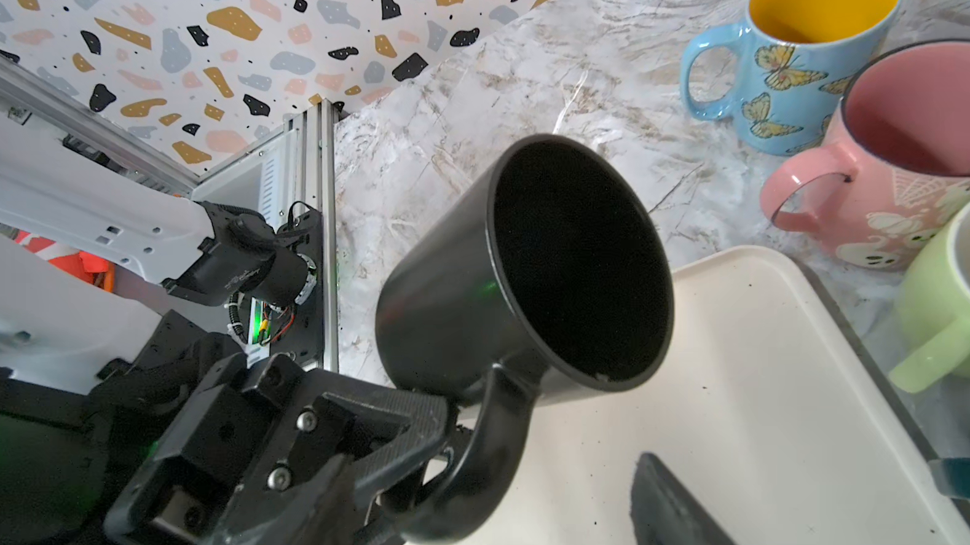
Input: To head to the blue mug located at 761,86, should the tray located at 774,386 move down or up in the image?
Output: up
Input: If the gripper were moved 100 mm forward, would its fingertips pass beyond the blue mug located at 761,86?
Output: nope
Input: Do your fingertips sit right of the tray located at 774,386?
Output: nope
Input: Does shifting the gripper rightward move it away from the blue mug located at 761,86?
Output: nope
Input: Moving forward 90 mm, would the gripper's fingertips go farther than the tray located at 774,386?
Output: nope
